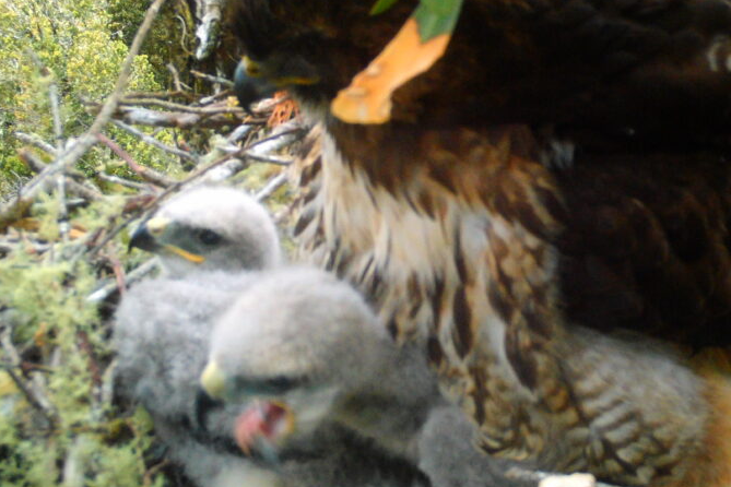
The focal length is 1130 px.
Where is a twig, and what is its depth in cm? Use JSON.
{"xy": [59, 152], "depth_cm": 84.6}
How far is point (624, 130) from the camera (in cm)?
64.5
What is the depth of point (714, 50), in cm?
66.4
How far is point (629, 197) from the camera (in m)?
0.64
